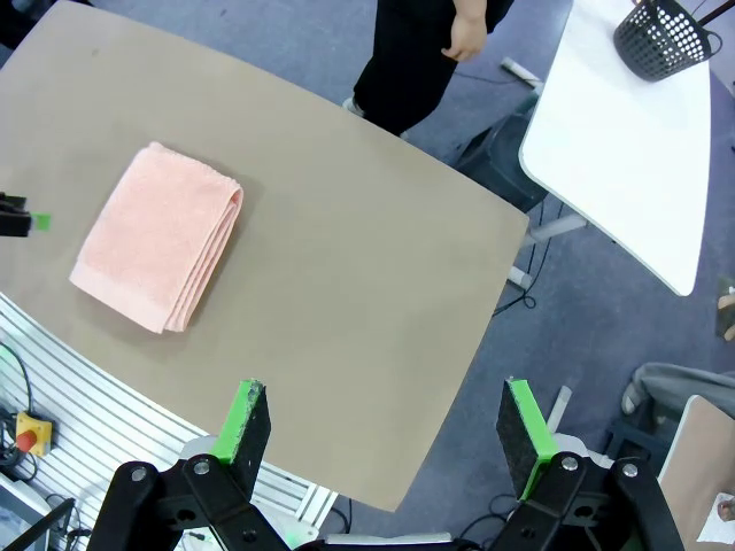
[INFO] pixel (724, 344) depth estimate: 1.99 m
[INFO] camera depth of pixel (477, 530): 1.61 m
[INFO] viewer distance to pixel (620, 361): 1.81 m
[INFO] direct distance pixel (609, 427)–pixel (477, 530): 0.84 m
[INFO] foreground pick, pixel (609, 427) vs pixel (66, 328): pixel (66, 328)
